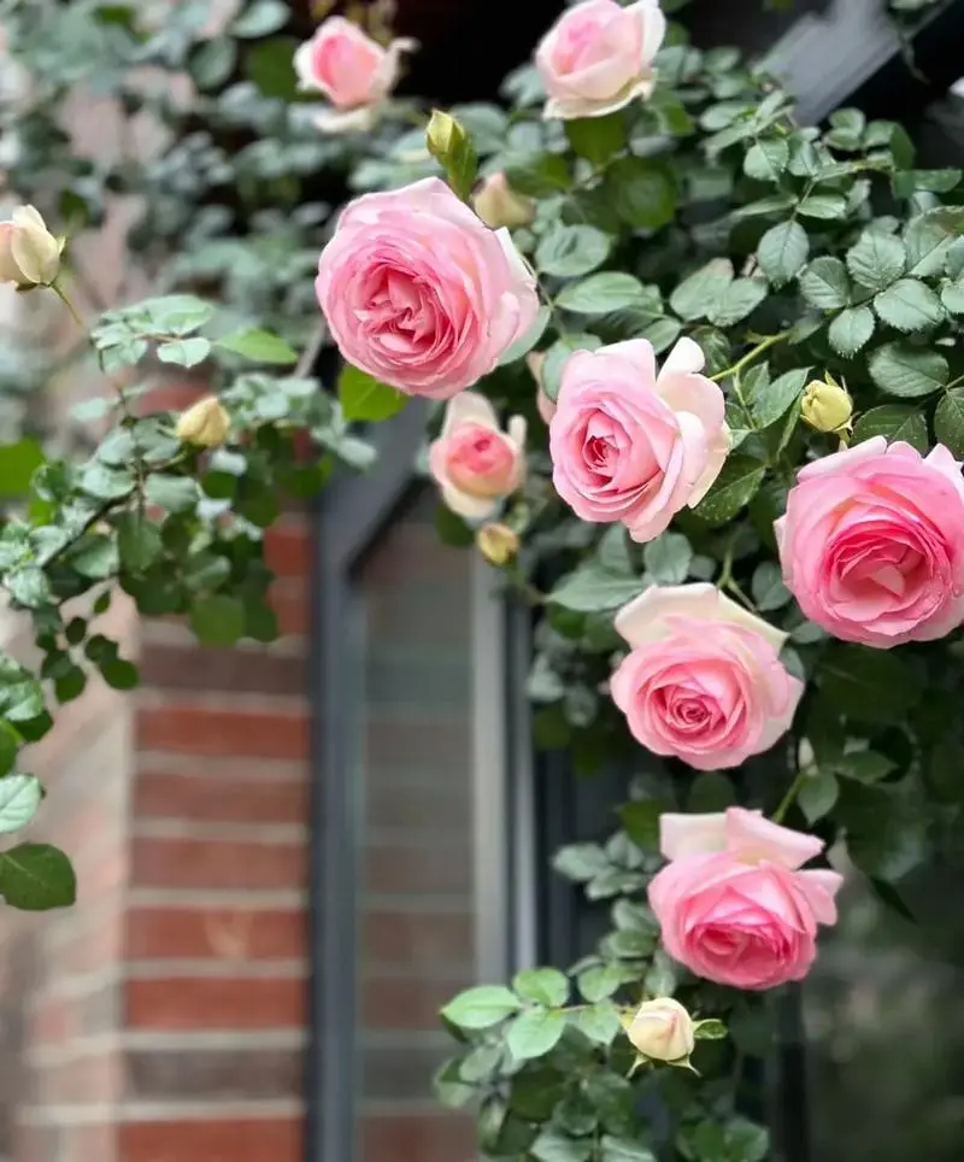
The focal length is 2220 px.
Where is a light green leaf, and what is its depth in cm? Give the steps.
Position in the image: (595, 590)
Opposite edges: (550, 593), (645, 586)
Size in pixels = sqrt((645 - 550)^2 + (593 - 586)^2) = 95 px
Actual size ≈ 4.9 cm
Distance from the camera = focal length * actual size / size in pixels = 2220 * 4.9 / 95 = 114.5 cm
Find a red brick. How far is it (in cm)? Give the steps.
Position in the image: (216, 933)
Opposite edges: (127, 933), (305, 933)
Size in pixels = 305 - 127 = 178 px
Actual size ≈ 14.1 cm
Distance from the camera = focal length * actual size / size in pixels = 2220 * 14.1 / 178 = 175.9 cm
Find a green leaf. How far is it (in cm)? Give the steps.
Position in the image: (868, 684)
Opposite edges: (821, 668), (918, 700)
Size in pixels = sqrt((918 - 821)^2 + (700 - 668)^2) = 102 px
Actual size ≈ 5.0 cm
Distance from the camera = focal length * actual size / size in pixels = 2220 * 5.0 / 102 = 108.8 cm
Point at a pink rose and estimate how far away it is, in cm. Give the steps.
Position in the image: (423, 291)
Opposite edges: (339, 223), (503, 351)
Size in pixels = sqrt((503 - 339)^2 + (351 - 223)^2) = 208 px
Actual size ≈ 9.5 cm
Distance from the camera = focal length * actual size / size in pixels = 2220 * 9.5 / 208 = 101.4 cm
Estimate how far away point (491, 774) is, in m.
1.513
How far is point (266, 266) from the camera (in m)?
1.630
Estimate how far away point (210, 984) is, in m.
1.739
